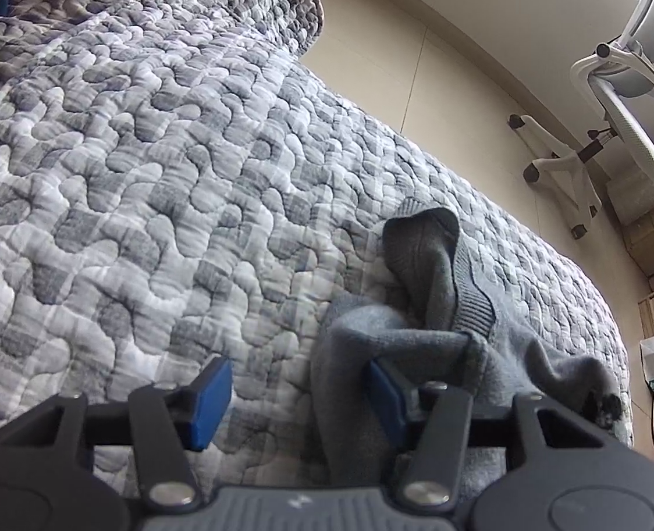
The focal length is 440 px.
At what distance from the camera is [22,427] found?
7.0 cm

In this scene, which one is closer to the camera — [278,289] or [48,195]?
[48,195]

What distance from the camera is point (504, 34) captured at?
1679mm

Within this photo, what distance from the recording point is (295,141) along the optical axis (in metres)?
0.26

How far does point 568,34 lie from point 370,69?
113.3 cm

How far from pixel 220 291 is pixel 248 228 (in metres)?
0.04

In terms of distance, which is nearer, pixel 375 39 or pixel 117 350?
pixel 117 350

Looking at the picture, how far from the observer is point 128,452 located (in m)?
0.14

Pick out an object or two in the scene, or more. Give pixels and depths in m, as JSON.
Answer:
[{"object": "grey-white quilted cover", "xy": [83, 181], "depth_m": 0.175}, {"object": "grey knit garment", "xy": [422, 338], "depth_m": 0.166}]

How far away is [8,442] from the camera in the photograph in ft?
0.21

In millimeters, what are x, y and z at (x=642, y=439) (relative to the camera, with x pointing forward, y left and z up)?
(1183, -1165, -626)

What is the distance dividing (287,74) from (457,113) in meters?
1.28

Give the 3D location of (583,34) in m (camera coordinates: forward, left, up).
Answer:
(1.534, -1.200, 1.053)

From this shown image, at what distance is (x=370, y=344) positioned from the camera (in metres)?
0.16

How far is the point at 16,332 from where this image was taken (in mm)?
131

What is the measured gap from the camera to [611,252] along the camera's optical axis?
1694 millimetres

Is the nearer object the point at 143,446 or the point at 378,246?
the point at 143,446

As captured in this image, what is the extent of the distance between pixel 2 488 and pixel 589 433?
0.11 m
